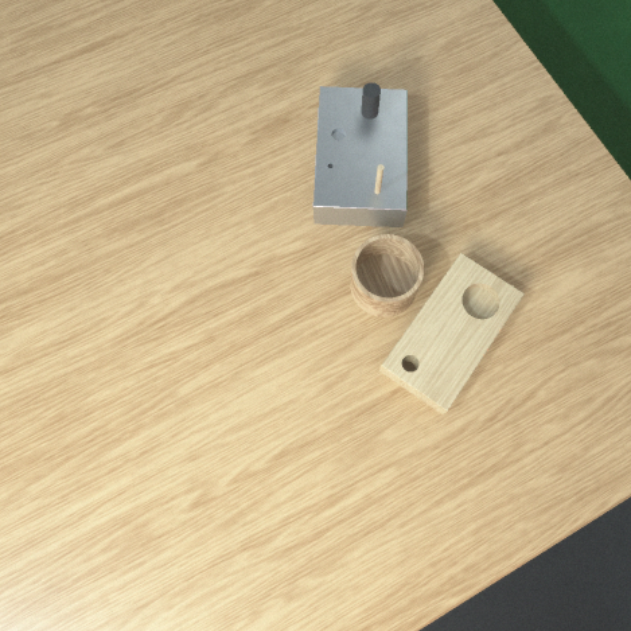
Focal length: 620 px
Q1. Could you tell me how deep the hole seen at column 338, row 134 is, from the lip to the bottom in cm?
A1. 0.5

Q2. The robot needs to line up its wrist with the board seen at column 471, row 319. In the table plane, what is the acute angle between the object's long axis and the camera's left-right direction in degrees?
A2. 54

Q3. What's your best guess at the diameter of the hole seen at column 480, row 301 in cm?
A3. 2.7

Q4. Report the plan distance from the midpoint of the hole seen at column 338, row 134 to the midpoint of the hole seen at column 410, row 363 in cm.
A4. 18.4

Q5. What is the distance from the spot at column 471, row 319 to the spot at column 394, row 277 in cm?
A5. 6.5

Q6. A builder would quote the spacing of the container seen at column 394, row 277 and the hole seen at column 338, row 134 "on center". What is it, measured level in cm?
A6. 11.7

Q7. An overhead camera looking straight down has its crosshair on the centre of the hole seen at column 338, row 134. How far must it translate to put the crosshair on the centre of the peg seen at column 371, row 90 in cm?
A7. 3.2

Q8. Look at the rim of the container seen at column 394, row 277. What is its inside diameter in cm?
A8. 4.5

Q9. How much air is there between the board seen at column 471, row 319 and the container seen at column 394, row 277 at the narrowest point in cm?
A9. 0.9

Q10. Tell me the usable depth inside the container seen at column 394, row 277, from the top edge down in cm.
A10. 3.0

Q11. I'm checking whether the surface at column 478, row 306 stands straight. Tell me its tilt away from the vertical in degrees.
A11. 90

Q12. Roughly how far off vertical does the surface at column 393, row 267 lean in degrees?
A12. 90

